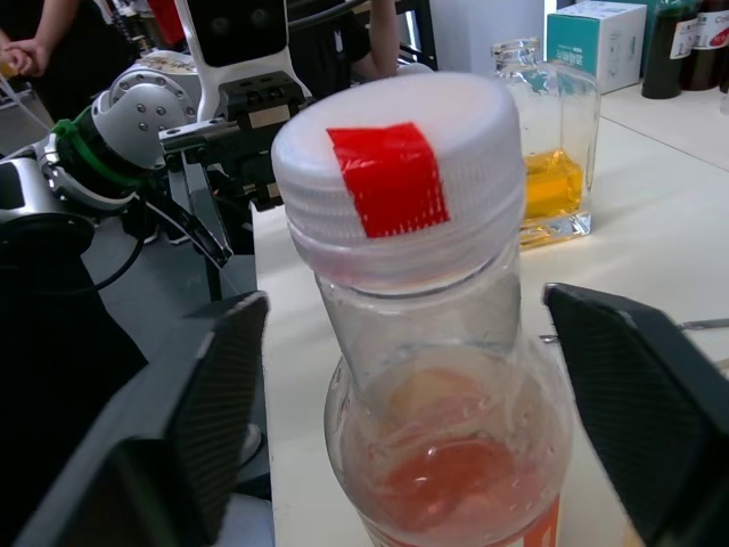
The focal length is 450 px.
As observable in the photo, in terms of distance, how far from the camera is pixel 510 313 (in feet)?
0.274

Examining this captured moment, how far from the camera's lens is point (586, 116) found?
0.286 meters

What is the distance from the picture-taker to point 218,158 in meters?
0.198

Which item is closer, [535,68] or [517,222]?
[517,222]

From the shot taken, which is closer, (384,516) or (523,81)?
(384,516)

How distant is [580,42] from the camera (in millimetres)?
511

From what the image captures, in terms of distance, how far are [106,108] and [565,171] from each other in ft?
0.997

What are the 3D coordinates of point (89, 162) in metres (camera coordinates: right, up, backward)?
(-0.184, 0.069, -0.297)

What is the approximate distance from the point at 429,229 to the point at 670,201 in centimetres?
37.8

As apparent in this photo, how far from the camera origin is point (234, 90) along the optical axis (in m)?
0.201

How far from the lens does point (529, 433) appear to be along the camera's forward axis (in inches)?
3.94

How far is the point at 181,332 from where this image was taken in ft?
0.243

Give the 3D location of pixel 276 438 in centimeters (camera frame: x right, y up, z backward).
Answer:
(-5.1, -9.9, -25.7)

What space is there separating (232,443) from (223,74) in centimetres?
17.9

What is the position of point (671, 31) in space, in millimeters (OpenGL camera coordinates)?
(309, 237, -450)

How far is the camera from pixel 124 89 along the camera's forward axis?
0.274 meters

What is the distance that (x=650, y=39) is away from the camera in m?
0.471

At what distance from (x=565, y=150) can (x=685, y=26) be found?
0.285 meters

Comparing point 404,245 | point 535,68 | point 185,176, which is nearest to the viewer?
point 404,245

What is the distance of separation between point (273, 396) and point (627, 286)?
24.0cm

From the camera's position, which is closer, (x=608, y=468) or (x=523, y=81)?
(x=608, y=468)

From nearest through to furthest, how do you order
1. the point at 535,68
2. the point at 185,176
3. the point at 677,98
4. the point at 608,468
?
1. the point at 608,468
2. the point at 185,176
3. the point at 535,68
4. the point at 677,98

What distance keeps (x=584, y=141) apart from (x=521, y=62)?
6.8 cm
